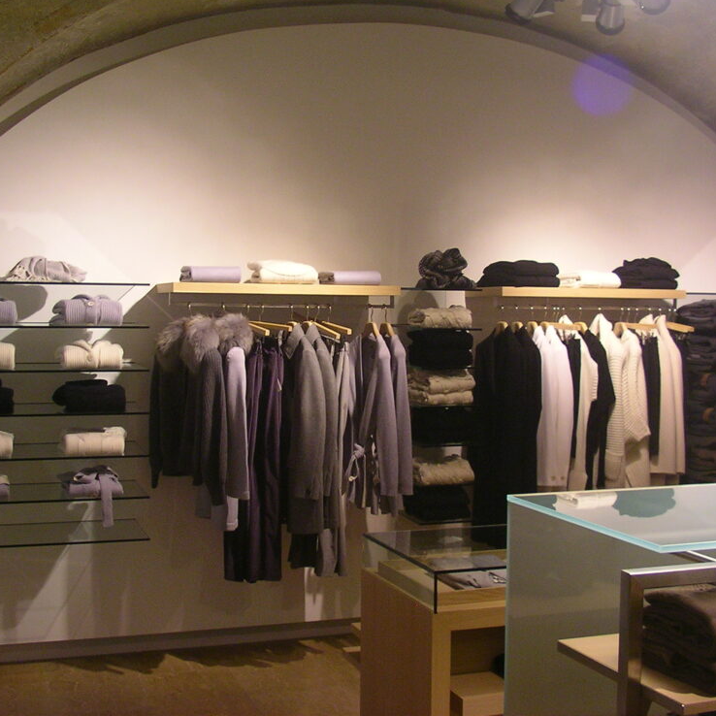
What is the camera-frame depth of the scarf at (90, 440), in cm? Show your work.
Edges: (62, 443), (126, 441)
True size across the view ~ 27.5 cm
Size in the image = sqrt((126 - 62)**2 + (443 - 441)**2) = 64 px
Focal length ~ 1090 px
Distance from the camera = focal length * true size / size in the image = 1090 * 27.5 / 64 = 468.4 cm
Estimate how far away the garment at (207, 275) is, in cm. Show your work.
Edges: (179, 274), (242, 275)
True size across the view ~ 27.2 cm
Size in the image = sqrt((242 - 179)**2 + (275 - 274)**2) = 63 px
Distance from the camera = focal length * true size / size in the image = 1090 * 27.2 / 63 = 470.6 cm
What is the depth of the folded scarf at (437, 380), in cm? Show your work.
Edges: (408, 379), (474, 384)
True size across the view ~ 31.3 cm
Size in the image = sqrt((474 - 408)**2 + (384 - 379)**2) = 66 px
Distance from the camera = focal length * true size / size in the image = 1090 * 31.3 / 66 = 516.9 cm
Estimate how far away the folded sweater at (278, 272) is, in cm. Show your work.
Edges: (250, 272), (318, 272)
True size across the view ~ 30.7 cm
Size in the image = 318 - 250 = 68 px
Distance from the camera = focal length * true size / size in the image = 1090 * 30.7 / 68 = 492.1 cm
